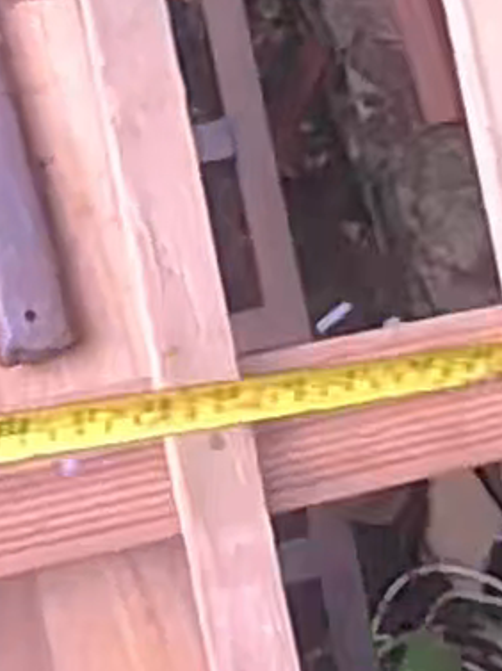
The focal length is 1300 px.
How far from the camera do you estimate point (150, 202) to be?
540 mm

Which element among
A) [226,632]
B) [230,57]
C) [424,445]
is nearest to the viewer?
[226,632]

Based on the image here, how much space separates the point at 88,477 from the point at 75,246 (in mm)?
114

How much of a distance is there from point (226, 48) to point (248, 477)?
2233 mm

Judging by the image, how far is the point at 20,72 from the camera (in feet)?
1.988

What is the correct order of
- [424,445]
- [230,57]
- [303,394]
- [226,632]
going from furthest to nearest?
[230,57], [424,445], [226,632], [303,394]

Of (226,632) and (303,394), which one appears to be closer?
(303,394)

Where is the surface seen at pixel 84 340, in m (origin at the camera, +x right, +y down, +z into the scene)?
(-0.076, 0.002, 0.598)

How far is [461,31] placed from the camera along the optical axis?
0.583m

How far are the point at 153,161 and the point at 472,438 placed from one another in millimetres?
195

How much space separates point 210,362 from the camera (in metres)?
0.539

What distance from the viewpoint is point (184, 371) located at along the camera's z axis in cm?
53.4

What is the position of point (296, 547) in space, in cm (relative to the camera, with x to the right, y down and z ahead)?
(9.4, 43.5, 269.8)

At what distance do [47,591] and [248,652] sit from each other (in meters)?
0.110

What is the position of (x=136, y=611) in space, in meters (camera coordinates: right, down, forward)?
(-0.052, 0.124, 0.595)

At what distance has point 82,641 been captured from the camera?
595 millimetres

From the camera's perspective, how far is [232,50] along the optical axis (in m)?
2.674

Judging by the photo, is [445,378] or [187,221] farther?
[187,221]

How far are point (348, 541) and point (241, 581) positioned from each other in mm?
2299

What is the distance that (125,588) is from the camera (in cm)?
59.5

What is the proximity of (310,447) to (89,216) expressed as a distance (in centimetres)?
14.9

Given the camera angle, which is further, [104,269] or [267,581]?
[104,269]

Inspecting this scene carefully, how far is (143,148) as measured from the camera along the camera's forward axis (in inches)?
21.22
